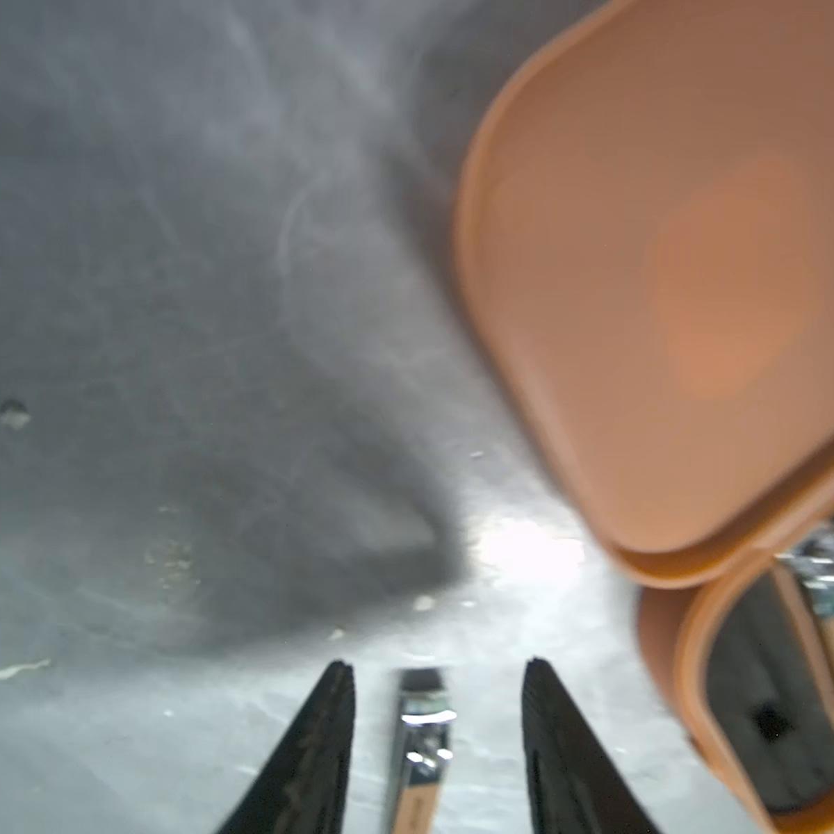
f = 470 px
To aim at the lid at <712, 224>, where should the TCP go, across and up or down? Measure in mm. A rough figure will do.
I'd say 52 mm to the right and 79 mm up.
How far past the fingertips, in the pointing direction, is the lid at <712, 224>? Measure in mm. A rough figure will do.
Roughly 35 mm ahead of the tips.
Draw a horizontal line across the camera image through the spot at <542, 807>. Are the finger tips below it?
No.
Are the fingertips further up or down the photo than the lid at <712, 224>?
The fingertips are further down in the photo.
